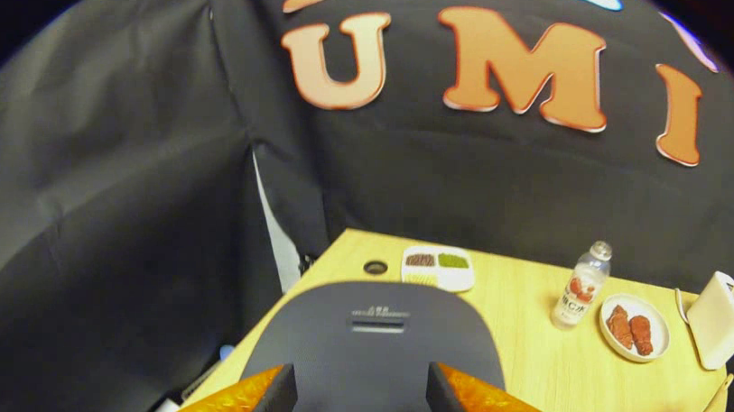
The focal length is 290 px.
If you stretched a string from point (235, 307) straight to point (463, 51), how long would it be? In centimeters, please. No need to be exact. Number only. 127
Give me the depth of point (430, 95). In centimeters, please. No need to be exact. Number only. 63
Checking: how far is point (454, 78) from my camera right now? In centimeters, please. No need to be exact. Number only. 58
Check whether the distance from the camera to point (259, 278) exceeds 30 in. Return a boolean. True
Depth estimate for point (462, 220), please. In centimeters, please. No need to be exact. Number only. 74
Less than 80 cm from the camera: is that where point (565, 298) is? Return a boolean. True
